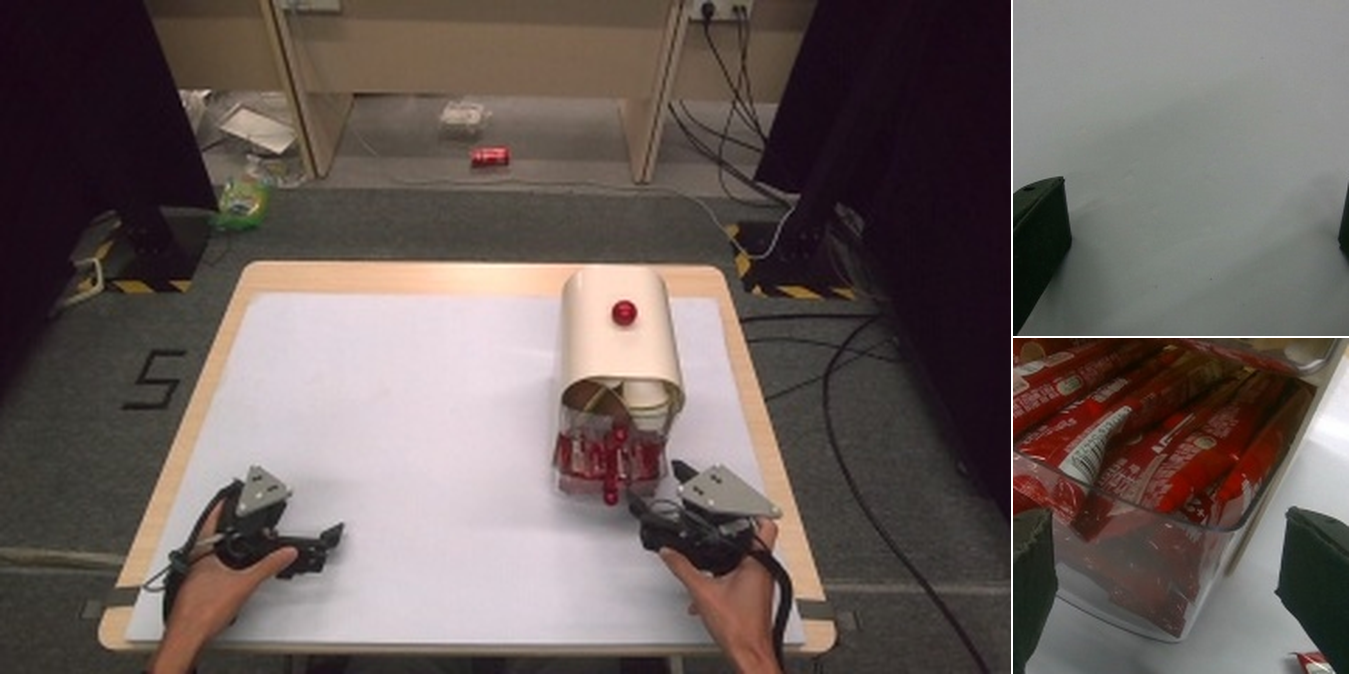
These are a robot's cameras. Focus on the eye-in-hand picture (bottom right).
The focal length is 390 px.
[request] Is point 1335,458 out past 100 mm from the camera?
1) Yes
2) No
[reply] 1
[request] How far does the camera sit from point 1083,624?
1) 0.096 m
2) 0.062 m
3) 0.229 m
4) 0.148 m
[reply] 4
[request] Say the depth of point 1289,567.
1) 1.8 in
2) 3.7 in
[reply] 2
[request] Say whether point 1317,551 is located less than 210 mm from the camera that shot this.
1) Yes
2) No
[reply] 1
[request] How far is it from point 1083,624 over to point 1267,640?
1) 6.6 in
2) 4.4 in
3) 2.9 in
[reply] 3
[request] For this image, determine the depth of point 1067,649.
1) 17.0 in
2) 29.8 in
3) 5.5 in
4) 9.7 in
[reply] 3
